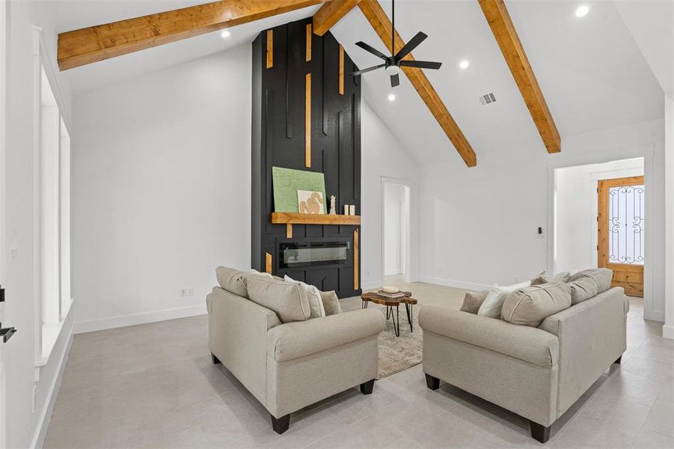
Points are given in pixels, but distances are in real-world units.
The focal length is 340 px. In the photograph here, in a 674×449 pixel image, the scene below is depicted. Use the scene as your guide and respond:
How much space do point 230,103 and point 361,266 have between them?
3.72m

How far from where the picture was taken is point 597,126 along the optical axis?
5.24 meters

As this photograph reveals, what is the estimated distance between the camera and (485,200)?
6738mm

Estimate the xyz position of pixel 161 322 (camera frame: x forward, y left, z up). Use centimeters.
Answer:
(443, 228, -128)

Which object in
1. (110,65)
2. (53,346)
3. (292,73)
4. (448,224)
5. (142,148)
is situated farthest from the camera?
(448,224)

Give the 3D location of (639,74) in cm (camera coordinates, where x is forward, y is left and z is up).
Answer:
(439, -391, 194)

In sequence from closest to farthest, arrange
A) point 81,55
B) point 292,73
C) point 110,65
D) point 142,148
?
point 81,55
point 110,65
point 142,148
point 292,73

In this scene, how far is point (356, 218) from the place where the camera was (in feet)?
20.0

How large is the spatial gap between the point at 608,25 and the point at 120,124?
20.0 feet

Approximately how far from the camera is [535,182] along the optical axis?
6.03 m

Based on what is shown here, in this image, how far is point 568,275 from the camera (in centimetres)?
305

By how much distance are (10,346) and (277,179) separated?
13.0ft

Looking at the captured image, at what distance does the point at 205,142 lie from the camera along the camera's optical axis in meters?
4.91

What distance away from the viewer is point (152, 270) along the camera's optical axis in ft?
14.8

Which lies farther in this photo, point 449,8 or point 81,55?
point 449,8

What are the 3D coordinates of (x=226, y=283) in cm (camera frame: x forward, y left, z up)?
(298, 97, -52)

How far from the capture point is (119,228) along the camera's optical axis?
4.27 metres

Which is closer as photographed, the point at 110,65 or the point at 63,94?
the point at 63,94

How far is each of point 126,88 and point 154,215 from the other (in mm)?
1629

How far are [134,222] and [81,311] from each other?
1.19 m

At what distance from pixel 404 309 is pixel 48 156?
445 centimetres

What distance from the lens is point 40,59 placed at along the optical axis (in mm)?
2000

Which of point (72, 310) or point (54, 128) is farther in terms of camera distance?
point (72, 310)
